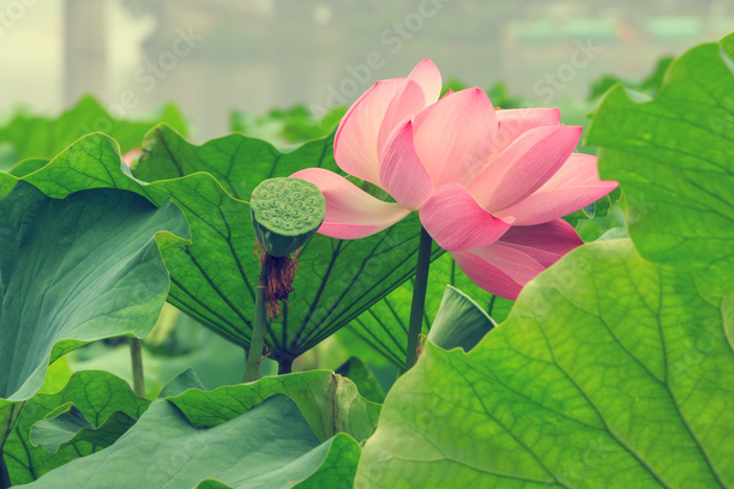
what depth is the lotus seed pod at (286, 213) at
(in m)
1.142 m.
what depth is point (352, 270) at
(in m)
1.323 m.
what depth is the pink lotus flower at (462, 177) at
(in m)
1.234 m.
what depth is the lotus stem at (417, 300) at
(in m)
1.224 m.
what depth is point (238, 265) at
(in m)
1.330 m.
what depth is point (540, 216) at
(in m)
1.214 m.
